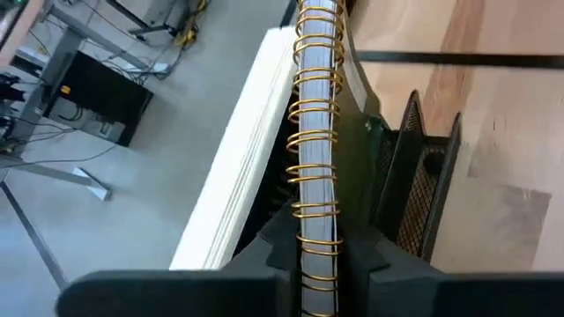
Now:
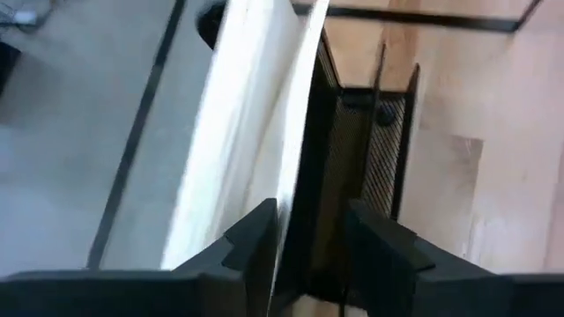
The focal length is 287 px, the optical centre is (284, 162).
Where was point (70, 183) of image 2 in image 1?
[172, 202]
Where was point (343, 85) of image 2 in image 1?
[390, 128]
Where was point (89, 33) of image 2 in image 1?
[202, 78]
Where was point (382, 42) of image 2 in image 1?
[432, 85]
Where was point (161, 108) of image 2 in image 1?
hidden
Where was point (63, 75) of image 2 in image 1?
[179, 111]
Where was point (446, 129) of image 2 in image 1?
[500, 179]
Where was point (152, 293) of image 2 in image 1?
on the gripper
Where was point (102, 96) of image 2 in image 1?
[205, 129]
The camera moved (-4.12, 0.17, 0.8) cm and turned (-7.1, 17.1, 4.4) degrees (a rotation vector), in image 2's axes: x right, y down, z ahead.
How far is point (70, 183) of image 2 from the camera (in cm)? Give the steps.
Same point in image 1: (172, 202)
Lens distortion: small
With the camera's turn undone = (172, 202) rotated by (7.1, -17.1, -4.4) degrees = (62, 184)
Shift in x = 62 - 70 = -8 px, too small to triangulate
Estimated depth ≈ 150.7 cm
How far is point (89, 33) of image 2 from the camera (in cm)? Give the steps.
Same point in image 1: (202, 78)
Lens distortion: small
With the camera's turn undone = (202, 78) rotated by (7.1, -17.1, -4.4) degrees = (80, 33)
Shift in x = 80 - 89 = -9 px, too small to triangulate
Estimated depth ≈ 168.5 cm
